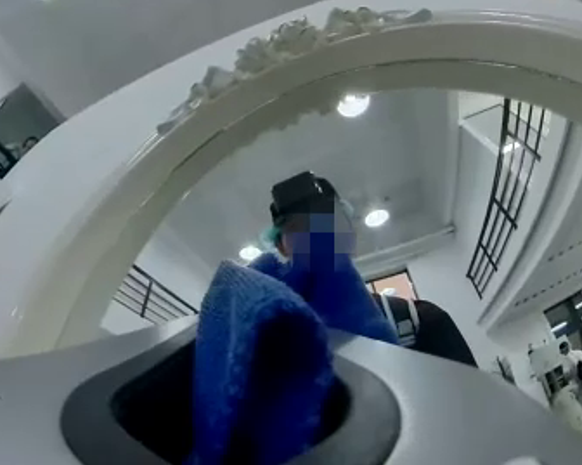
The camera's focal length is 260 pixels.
Operator: Is it more than 100 millimetres from the camera to point (51,259)? Return a boolean.
Robot: True
Operator: What's the camera's distance to point (170,340), in millimeters? Just the number.
Robot: 84
Operator: How far is point (397,14) from me, looking through this camera, in millimeters? Just the number.
Robot: 197
Operator: Estimate the camera's range to point (99,49). Give it in millimeters. Just the number.
Robot: 2527
Operator: Give me the direct distance from point (104,26) to point (51,259). Give it in millimeters. Just the number.
Robot: 4191
Operator: What's the camera's distance to point (104,26), in millimeters? Just the number.
Robot: 2312
